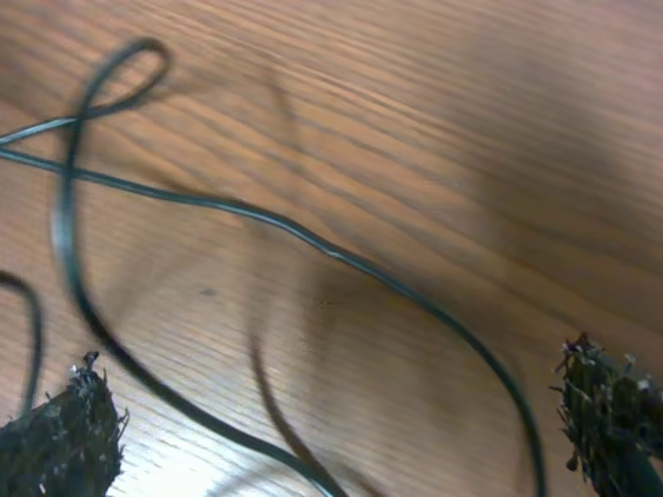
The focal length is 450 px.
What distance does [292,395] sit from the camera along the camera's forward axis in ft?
0.628

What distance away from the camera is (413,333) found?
0.650 feet

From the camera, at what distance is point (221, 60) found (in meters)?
0.236

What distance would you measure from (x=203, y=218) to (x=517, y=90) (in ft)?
0.564

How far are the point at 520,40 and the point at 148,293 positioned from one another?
0.755 feet

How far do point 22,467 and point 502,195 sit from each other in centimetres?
20.5

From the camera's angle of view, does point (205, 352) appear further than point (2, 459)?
Yes

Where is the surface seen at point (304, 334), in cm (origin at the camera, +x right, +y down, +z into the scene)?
(-1.2, 3.8, 19.8)

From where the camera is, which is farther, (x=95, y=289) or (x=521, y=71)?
(x=521, y=71)

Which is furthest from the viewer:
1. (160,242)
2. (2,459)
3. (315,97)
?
(315,97)

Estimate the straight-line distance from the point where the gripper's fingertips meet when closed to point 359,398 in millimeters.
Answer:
101

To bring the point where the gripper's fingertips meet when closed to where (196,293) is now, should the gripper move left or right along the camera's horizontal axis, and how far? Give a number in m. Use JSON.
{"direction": "left", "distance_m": 0.060}

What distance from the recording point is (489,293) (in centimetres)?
20.3

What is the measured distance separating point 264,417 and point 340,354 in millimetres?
42

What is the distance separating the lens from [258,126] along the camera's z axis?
0.741ft

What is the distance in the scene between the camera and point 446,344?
19.7cm

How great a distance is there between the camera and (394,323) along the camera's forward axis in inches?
7.84

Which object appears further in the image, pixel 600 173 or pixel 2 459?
pixel 600 173

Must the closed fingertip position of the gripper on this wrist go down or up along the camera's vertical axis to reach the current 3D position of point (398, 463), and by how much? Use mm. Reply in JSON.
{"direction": "down", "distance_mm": 54}

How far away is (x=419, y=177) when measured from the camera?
8.60 inches

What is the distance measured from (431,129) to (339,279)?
90 millimetres

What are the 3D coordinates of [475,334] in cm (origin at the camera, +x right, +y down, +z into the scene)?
(6.4, 3.8, 19.8)

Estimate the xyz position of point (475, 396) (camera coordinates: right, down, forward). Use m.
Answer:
(0.061, 0.063, 0.191)

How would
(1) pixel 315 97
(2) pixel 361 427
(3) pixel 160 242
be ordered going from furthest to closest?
(1) pixel 315 97
(3) pixel 160 242
(2) pixel 361 427

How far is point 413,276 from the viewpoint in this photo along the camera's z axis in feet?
0.673

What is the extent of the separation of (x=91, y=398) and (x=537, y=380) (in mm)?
174

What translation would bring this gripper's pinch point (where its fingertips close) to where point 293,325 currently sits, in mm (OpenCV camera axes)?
(-15, 0, 104)
